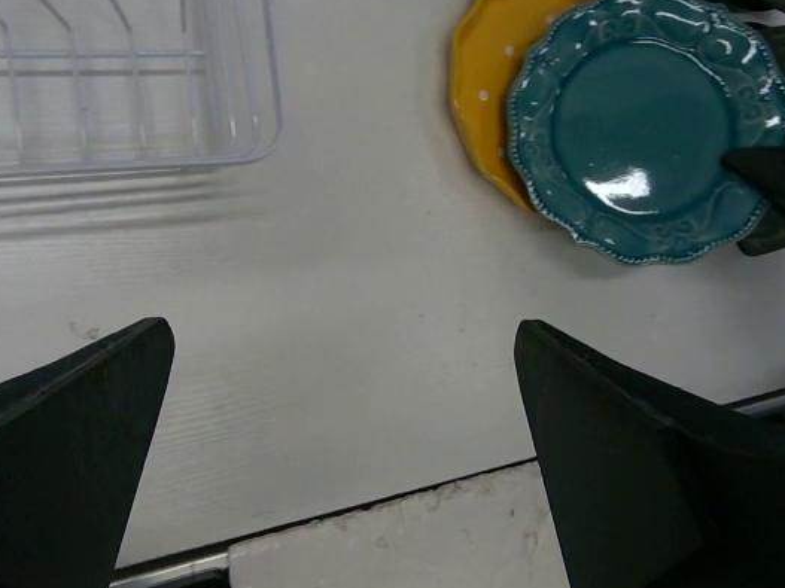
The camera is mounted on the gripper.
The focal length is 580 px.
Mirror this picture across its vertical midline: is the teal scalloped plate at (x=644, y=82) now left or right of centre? left
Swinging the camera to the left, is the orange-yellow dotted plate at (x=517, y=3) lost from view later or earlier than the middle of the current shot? earlier
